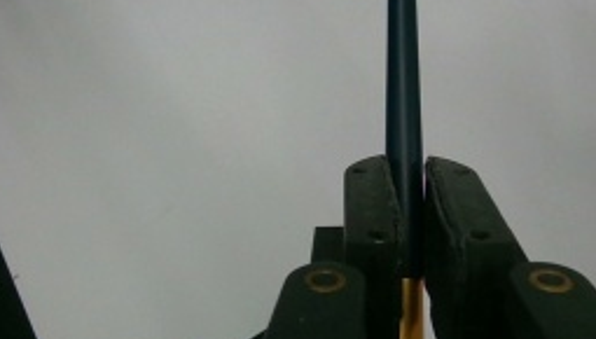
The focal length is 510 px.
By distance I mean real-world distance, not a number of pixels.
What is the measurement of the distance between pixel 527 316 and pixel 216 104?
0.19 m

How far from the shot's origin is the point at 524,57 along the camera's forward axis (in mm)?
207

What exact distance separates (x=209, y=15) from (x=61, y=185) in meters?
0.10

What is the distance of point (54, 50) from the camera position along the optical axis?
269 mm

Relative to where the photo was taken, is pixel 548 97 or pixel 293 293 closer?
pixel 293 293

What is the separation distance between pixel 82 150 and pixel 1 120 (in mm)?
50

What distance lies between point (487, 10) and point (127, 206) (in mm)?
180

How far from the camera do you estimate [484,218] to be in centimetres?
7.6

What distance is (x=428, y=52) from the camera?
0.22 m

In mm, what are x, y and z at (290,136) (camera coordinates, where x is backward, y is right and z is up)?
(-222, -2, 14)

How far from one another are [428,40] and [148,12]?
140mm

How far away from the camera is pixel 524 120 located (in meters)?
0.20

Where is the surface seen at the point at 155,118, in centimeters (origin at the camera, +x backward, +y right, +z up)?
(-24.2, -6.4, 2.4)

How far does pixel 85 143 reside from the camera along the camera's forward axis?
246 millimetres

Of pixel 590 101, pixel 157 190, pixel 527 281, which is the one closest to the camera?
pixel 527 281

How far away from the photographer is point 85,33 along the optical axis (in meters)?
0.27

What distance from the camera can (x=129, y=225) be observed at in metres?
0.23

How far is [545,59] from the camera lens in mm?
204

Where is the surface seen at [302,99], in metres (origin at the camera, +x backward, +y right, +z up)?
(-0.226, 0.003, 0.031)

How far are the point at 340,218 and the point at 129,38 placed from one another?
0.14 m

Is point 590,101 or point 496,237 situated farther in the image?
point 590,101

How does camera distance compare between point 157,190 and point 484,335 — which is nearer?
point 484,335

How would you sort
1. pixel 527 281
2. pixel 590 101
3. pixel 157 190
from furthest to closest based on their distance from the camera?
1. pixel 157 190
2. pixel 590 101
3. pixel 527 281
